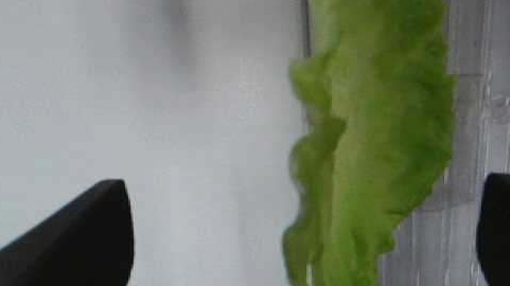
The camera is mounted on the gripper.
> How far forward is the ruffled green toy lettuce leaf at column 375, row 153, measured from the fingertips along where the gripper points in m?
0.045
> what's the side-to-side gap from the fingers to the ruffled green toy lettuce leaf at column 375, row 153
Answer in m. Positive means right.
+0.024
